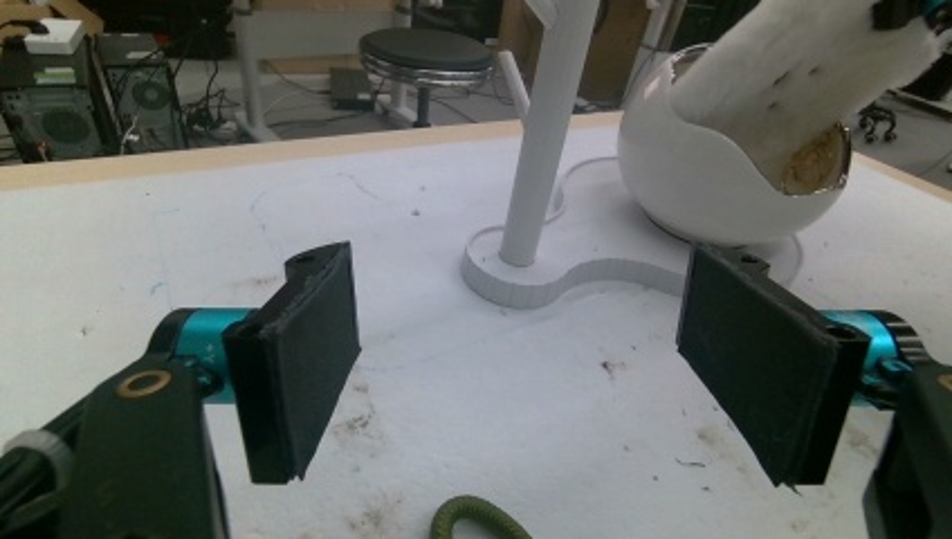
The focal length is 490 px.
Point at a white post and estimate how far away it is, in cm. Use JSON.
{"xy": [566, 37], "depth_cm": 19.7}
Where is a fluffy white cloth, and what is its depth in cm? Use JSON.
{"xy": [802, 66], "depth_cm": 23.4}
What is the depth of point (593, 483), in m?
0.182
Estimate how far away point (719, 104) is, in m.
0.250
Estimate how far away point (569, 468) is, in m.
0.185
